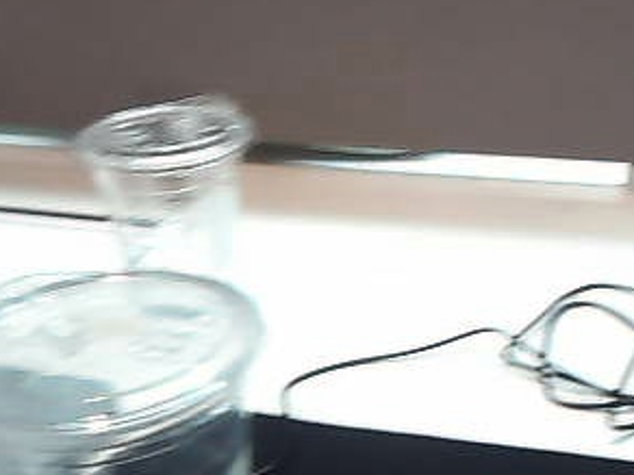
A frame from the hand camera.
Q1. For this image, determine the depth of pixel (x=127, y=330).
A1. Maybe 29.1 cm.

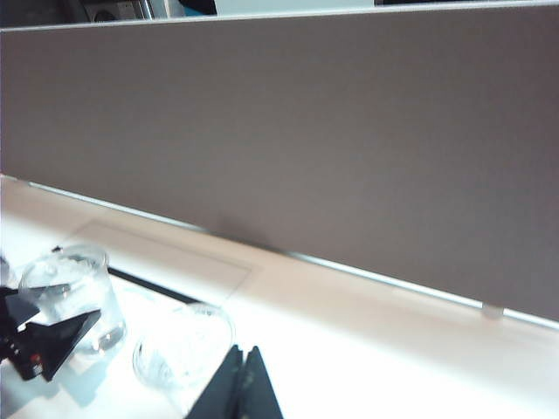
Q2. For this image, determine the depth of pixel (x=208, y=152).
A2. Maybe 55.8 cm.

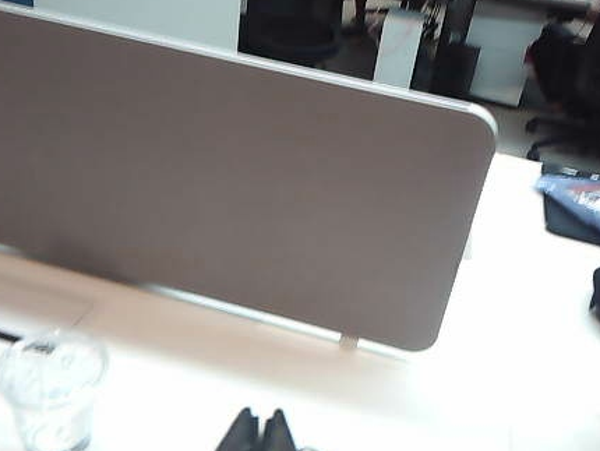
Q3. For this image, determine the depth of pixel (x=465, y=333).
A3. Maybe 85.9 cm.

